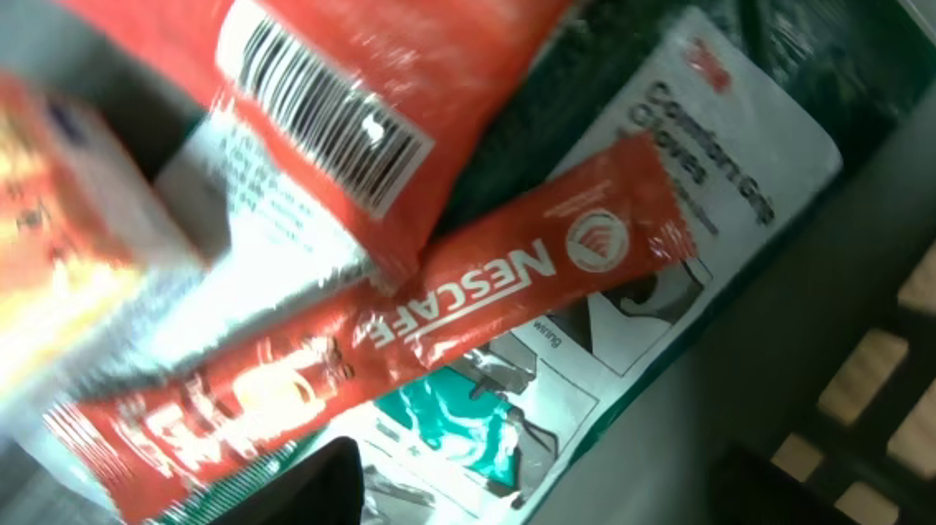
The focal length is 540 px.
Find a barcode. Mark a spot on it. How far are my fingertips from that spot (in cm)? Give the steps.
Where the fingertips would meet: at (526, 468), depth ≈ 9.5 cm
Barcode: at (354, 136), depth ≈ 10.6 cm
Ahead = object depth - fingertip depth = 10.6 - 9.5 = 1.1 cm
Right of the fingertips ≈ -3.4 cm
Down from the fingertips ≈ -6.2 cm
Distance = √(ahead² + right² + down²) = √(1.1² + (-3.4)² + (-6.2)²) = 7.2 cm
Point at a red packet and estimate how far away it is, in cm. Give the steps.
Pixel: (591, 233)
Edges: (93, 469), (671, 193)
Apparent size = √((671 - 93)² + (469 - 193)²) = 641 px
Real size ≈ 15.5 cm
Depth = focal length × real size / apparent size = 540 × 15.5 / 641 = 13.1 cm
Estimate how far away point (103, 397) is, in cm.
12.5
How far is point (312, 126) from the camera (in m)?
0.106
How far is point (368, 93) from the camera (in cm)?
10.3
